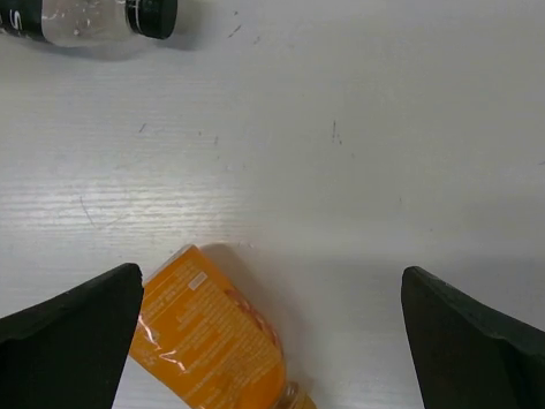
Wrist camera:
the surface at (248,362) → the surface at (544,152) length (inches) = 7.8
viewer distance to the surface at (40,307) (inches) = 4.2
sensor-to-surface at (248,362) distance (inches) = 8.5
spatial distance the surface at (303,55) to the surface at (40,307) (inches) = 8.2
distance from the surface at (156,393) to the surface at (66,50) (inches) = 8.5
